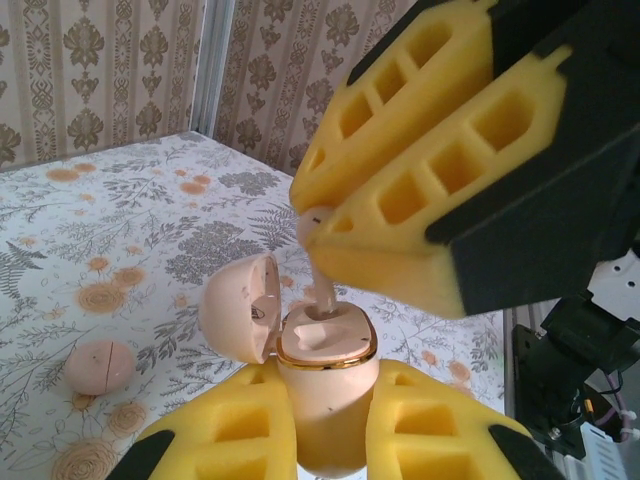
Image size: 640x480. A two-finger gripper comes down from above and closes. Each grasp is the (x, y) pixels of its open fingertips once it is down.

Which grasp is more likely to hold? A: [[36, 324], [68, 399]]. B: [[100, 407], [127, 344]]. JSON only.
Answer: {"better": "B", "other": "slips"}

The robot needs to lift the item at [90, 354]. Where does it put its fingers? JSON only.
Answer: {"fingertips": [[48, 378], [146, 365]]}

